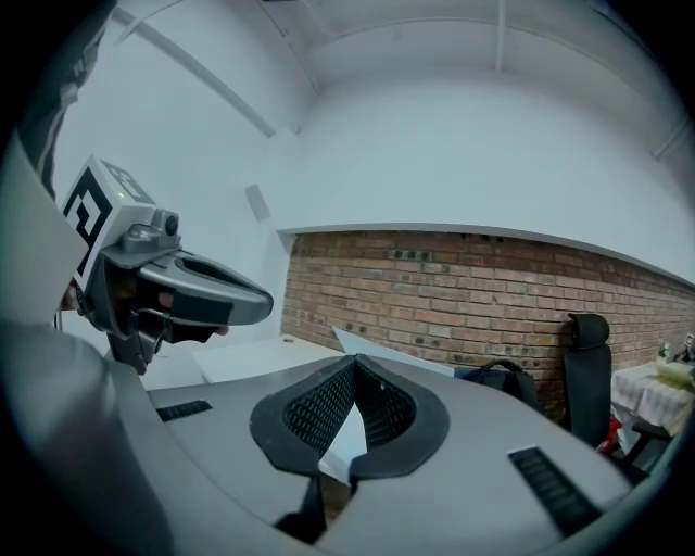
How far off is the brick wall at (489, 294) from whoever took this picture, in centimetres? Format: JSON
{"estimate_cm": 60.5}

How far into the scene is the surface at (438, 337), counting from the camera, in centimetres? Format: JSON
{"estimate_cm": 66.9}

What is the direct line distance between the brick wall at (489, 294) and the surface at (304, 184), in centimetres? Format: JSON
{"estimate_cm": 116.5}

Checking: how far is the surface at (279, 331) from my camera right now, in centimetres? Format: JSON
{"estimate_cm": 102.6}

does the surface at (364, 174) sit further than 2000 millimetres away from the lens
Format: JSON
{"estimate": false}

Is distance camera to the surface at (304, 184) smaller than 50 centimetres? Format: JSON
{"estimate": false}

